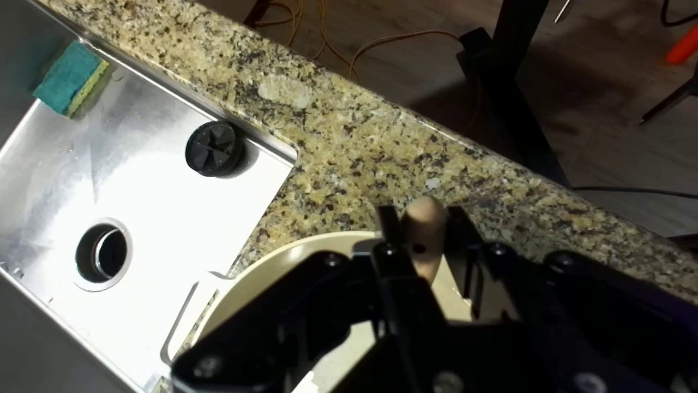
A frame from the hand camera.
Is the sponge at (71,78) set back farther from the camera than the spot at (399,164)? Yes.
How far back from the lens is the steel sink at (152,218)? Depth: 614 mm.
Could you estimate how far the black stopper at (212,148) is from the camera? The camera is 581 mm from the black stopper at (212,148).
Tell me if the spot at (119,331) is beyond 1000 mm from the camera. No.
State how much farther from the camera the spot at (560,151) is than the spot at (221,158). Approximately 630 mm.
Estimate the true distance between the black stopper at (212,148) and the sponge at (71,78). 288 mm or so.
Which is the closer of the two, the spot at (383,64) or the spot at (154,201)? The spot at (154,201) is nearer the lens.
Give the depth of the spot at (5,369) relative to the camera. Roughly 471 mm.
